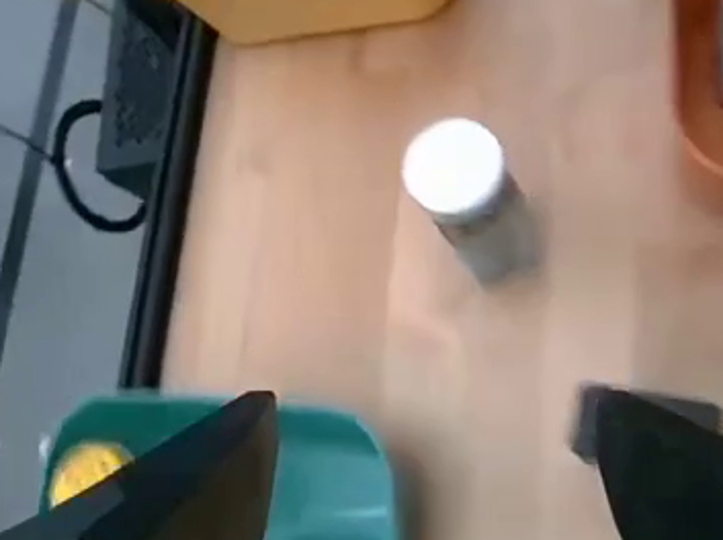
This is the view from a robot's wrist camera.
Input: Am I, at my fingertips, closer than 70 centimeters to the teal tray seen at 349,493?
Output: Yes.
